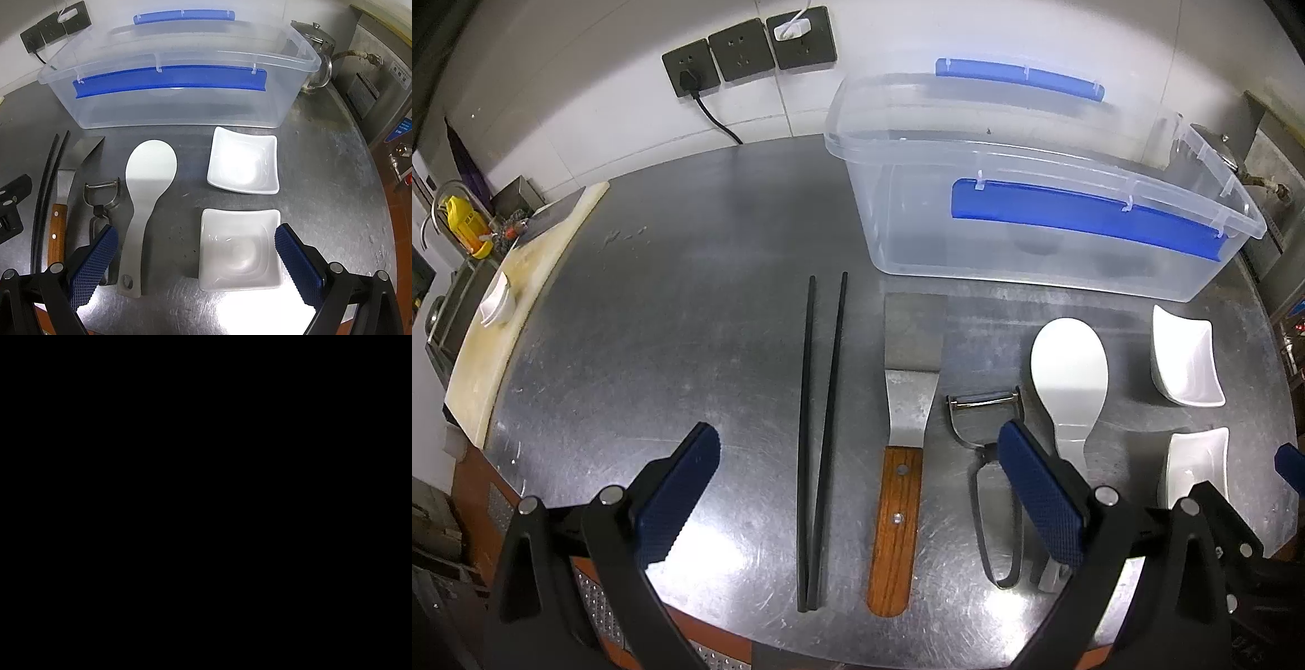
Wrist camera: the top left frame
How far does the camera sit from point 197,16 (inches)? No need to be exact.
13 inches.
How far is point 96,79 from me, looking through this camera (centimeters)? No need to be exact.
20 centimeters.
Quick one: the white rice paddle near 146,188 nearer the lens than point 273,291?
No.
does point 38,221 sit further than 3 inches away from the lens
Yes.
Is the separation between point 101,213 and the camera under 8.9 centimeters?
No.
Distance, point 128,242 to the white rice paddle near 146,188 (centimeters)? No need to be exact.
7 centimeters.
